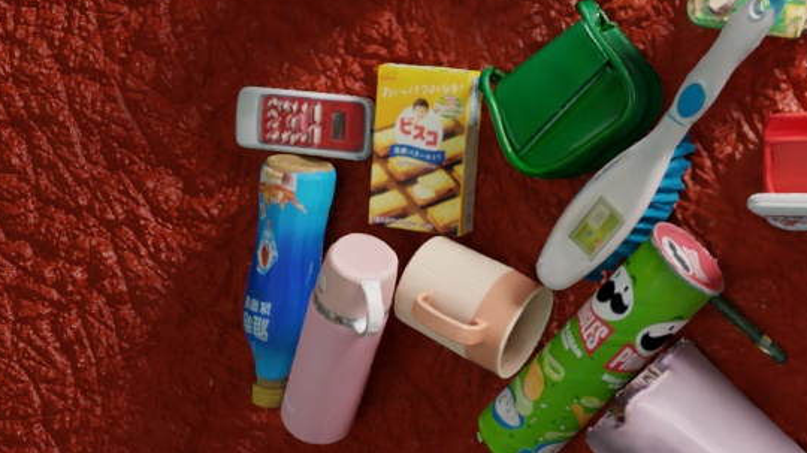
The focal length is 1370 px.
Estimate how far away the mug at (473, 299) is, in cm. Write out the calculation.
Edge pixels: (405, 267), (538, 341)
Actual span across the line of sight ≈ 12.3 cm
Span in the image = √((538 - 405)² + (341 - 267)²) = 152 px
Depth = focal length · actual span / span in the image = 1370 · 12.3 / 152 = 110.9 cm
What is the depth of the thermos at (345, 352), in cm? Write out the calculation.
Edge pixels: (372, 235), (306, 442)
Actual span across the line of sight ≈ 18.0 cm
Span in the image = √((372 - 306)² + (442 - 235)²) = 217 px
Depth = focal length · actual span / span in the image = 1370 · 18.0 / 217 = 113.6 cm
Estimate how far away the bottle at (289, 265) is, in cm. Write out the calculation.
Edge pixels: (302, 156), (261, 407)
Actual span across the line of sight ≈ 22.3 cm
Span in the image = √((302 - 261)² + (407 - 156)²) = 254 px
Depth = focal length · actual span / span in the image = 1370 · 22.3 / 254 = 120.3 cm
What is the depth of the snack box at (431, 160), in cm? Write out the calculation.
Edge pixels: (430, 66), (418, 231)
Actual span across the line of sight ≈ 14.1 cm
Span in the image = √((430 - 418)² + (231 - 66)²) = 165 px
Depth = focal length · actual span / span in the image = 1370 · 14.1 / 165 = 117.1 cm
